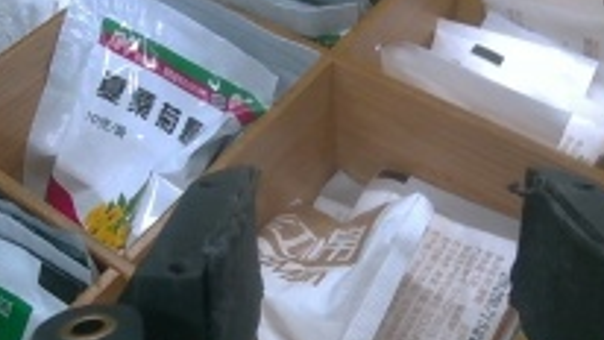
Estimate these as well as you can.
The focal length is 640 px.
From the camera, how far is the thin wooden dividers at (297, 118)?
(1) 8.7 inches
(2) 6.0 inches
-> 2
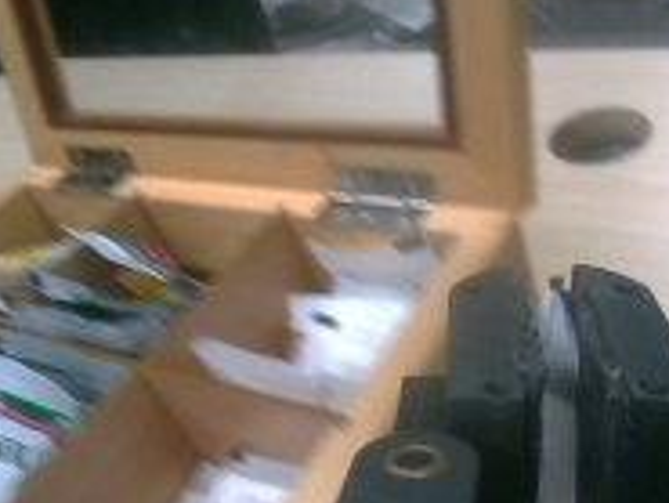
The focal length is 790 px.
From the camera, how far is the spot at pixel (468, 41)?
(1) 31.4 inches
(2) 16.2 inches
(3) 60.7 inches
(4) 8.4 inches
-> 4
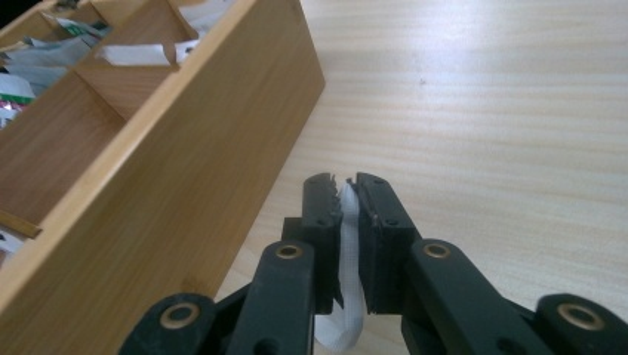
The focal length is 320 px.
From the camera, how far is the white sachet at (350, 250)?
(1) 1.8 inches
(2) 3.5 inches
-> 2
